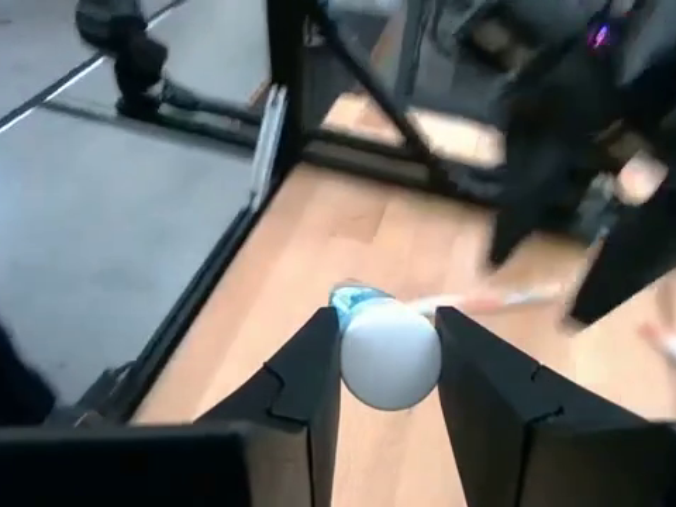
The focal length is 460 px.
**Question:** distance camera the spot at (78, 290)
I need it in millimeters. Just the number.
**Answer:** 1492

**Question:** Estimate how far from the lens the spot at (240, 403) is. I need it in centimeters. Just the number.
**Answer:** 6.2

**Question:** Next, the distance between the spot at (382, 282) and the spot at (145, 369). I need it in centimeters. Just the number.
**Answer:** 25.6

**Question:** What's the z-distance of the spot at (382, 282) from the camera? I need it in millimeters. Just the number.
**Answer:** 513

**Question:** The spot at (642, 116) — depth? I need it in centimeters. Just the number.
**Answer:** 18.3

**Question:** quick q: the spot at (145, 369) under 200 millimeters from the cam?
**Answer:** no

